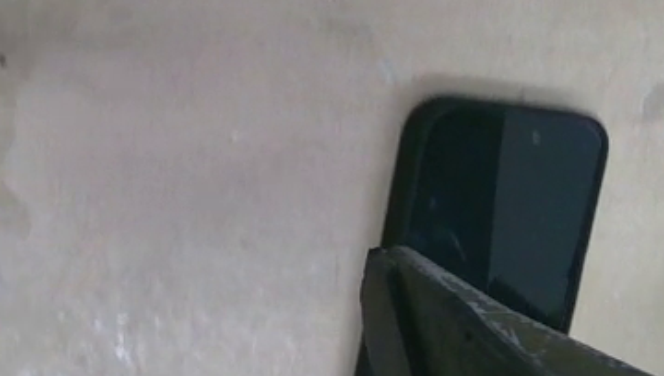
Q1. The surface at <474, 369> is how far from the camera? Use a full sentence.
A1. From the lens, the surface at <474, 369> is about 10 centimeters away.

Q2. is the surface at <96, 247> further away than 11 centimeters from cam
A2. Yes.

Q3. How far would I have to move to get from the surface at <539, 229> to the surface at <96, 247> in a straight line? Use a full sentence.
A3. A straight line from the surface at <539, 229> to the surface at <96, 247> would be 15 centimeters long.

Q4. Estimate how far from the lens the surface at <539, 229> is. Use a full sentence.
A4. The depth at the surface at <539, 229> is 29 centimeters.

